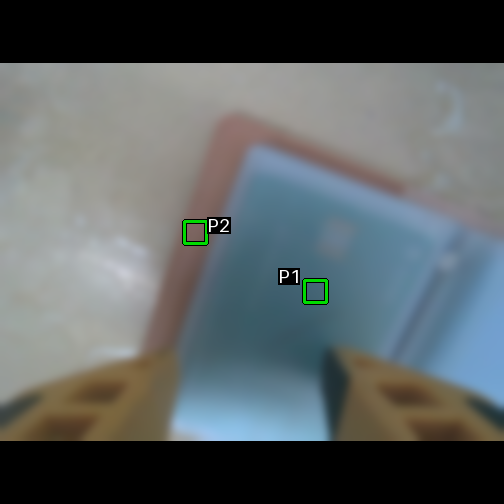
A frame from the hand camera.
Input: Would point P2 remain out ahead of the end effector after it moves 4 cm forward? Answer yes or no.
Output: No
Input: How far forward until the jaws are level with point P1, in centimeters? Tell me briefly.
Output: Something like 1.1 cm.
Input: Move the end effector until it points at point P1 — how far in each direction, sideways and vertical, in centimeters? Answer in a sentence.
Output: The offset is 1.9 cm to the right and 1.8 cm up.
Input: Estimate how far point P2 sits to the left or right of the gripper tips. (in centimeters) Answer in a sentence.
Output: I'd say 1.8 cm to the left.
